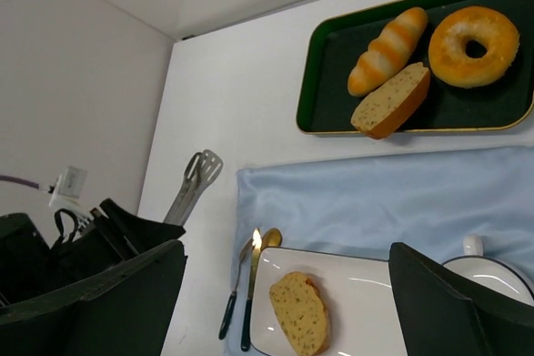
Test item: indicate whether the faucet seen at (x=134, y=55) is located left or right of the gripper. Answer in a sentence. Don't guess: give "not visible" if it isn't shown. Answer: not visible
Where in the image can you see a plate? Don't guess: give "not visible" if it isn't shown. Answer: (x=364, y=320)
